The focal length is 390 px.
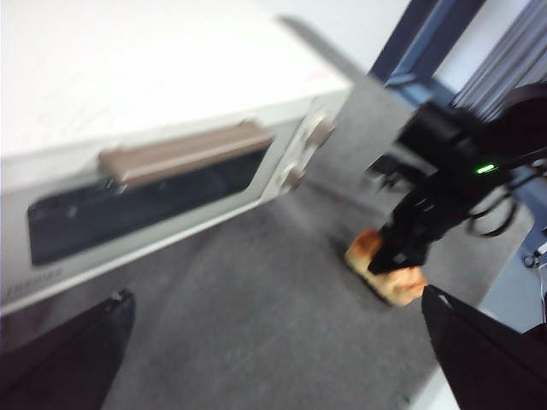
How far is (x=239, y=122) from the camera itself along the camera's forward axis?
0.315 metres

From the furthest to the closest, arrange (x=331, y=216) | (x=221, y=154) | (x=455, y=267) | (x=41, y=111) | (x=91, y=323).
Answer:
(x=455, y=267)
(x=331, y=216)
(x=221, y=154)
(x=41, y=111)
(x=91, y=323)

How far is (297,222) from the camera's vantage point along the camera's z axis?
1.787ft

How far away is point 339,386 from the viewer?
1.346ft

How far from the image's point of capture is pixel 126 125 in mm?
244

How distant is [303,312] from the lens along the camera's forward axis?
45.1cm

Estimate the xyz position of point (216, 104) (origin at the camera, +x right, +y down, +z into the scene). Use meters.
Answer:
(-0.048, -0.076, 0.293)

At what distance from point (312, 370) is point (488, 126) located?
30.4cm

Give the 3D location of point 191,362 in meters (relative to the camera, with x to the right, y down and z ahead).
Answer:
(-0.082, 0.147, 0.364)

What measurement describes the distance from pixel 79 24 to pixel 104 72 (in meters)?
0.058

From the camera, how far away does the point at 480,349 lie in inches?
3.50

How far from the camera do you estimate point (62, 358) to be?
0.284ft

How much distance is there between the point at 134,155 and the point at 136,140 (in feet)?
0.038

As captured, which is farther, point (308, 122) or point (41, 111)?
point (308, 122)

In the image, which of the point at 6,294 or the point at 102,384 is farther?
the point at 6,294

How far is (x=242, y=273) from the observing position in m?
0.452

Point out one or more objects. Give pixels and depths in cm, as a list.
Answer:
- bread [396, 287]: 48.5 cm
- oven [163, 128]: 25.9 cm
- grey worktop [257, 334]: 40.9 cm

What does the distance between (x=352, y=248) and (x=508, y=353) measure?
1.423 feet
